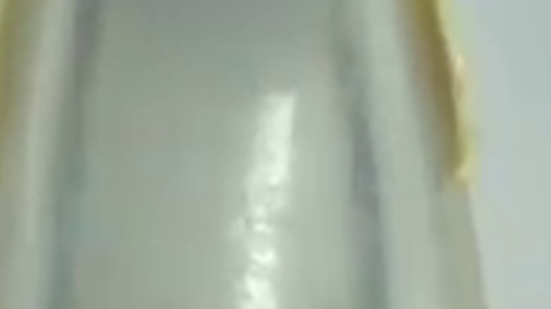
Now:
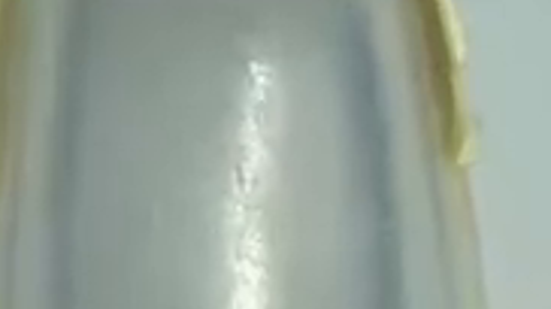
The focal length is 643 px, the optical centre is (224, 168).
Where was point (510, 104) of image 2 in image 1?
out of view
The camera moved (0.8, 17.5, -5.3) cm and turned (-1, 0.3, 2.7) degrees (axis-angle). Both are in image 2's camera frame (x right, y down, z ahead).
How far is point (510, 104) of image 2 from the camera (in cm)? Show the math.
In image 1: out of view, so can't triangulate
Depth by eye ≈ 22.1 cm
